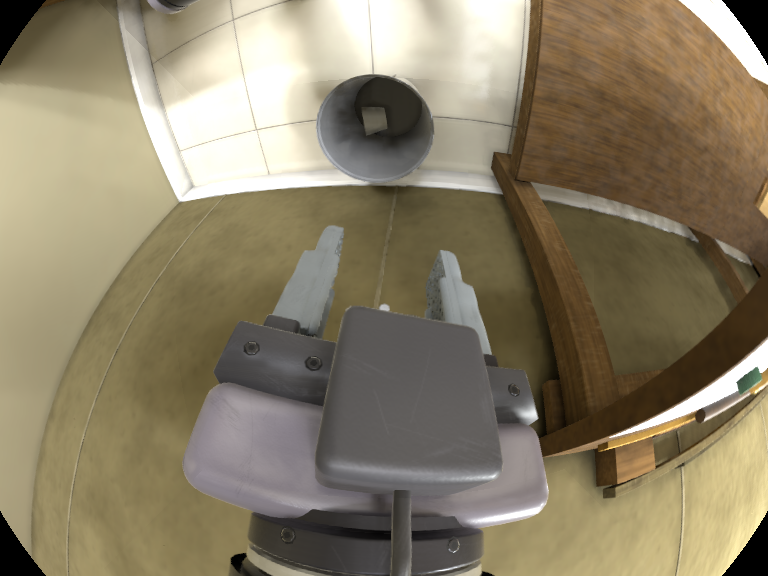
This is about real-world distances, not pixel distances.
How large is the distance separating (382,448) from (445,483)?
0.040 feet

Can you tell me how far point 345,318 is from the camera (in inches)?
2.13

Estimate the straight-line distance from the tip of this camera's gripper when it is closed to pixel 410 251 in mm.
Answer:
403

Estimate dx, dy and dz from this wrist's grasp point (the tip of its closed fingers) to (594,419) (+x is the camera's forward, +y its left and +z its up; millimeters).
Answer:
(28, -208, -149)

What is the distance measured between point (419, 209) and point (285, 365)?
0.639 m

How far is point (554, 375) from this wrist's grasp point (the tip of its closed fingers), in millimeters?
374

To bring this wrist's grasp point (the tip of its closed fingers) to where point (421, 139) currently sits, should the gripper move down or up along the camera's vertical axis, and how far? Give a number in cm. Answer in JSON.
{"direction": "up", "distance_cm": 33.1}

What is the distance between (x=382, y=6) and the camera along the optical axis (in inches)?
16.01

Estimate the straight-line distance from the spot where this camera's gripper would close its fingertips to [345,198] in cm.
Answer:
60.4

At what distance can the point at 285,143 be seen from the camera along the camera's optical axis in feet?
2.468

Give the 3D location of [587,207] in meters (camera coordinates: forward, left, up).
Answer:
(0.665, -0.660, 0.261)

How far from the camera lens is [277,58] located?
0.526 meters

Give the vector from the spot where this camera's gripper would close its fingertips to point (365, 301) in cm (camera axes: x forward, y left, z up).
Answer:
(31.6, 3.5, -4.2)

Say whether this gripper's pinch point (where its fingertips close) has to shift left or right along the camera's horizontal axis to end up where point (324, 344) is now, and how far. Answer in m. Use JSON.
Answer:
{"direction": "left", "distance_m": 0.019}

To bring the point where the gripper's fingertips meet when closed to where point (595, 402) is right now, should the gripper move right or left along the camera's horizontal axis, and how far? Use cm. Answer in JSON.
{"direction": "right", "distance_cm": 25.5}

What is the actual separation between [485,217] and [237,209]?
0.722 m

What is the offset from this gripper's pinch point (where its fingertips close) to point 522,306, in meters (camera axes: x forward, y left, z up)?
(0.290, -0.253, -0.052)

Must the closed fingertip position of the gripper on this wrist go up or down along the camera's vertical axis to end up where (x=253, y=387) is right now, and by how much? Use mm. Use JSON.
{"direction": "down", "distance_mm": 43}

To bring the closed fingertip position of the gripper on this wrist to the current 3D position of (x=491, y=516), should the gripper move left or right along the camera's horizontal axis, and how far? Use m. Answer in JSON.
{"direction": "right", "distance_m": 0.023}

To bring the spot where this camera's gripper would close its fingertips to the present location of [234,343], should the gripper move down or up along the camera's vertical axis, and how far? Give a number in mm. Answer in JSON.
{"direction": "down", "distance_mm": 33}
